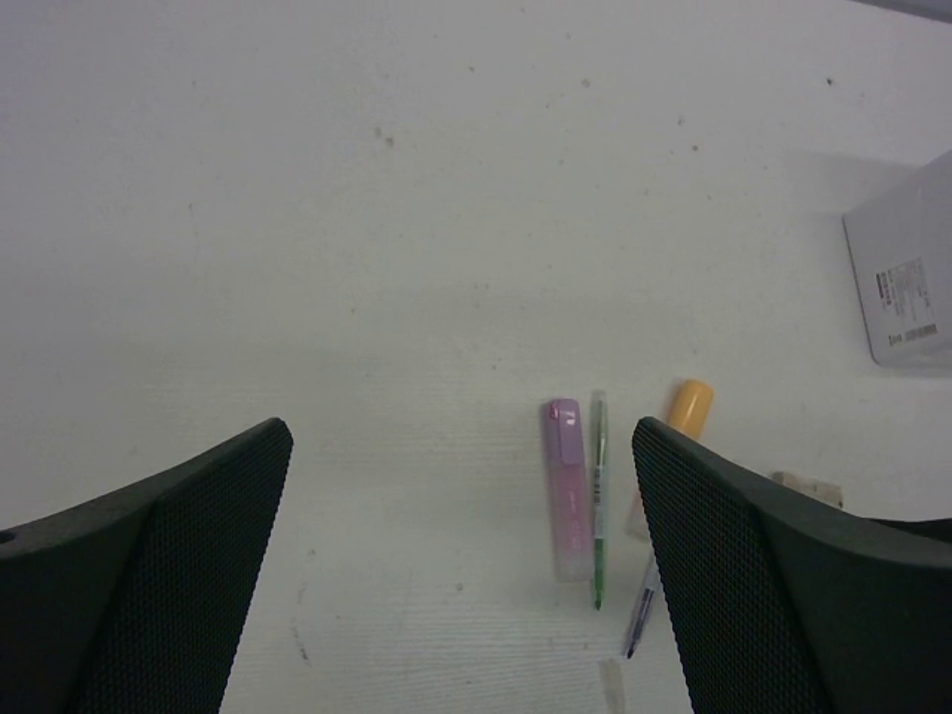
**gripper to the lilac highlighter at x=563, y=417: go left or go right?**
Right

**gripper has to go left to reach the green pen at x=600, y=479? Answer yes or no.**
No

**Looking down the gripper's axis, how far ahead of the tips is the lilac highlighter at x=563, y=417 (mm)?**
150 millimeters

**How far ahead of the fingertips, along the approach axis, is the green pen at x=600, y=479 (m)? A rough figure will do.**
0.12 meters

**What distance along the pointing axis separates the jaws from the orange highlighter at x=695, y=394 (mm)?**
176 millimeters

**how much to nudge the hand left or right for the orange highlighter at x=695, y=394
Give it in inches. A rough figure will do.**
Right by 6 inches

